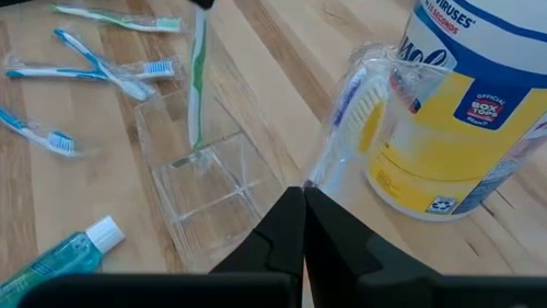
**Is point x=166, y=173 less than 10 centimetres away from where the picture was taken?
[A] No [B] Yes**
[A]

**I need to know: is point x=58, y=162 over 20 centimetres from the camera?
[A] Yes [B] No**
[A]

**Which has more distance from the camera: point x=183, y=199 or point x=467, y=127?
[A] point x=183, y=199 [B] point x=467, y=127**
[A]

**Give me the depth of point x=462, y=71.
[A] 18 centimetres [B] 5 centimetres [C] 34 centimetres [D] 9 centimetres**
[A]

**Determine whether point x=113, y=216 is positioned at a distance of less than 60 centimetres from the camera.
[A] No [B] Yes**
[B]

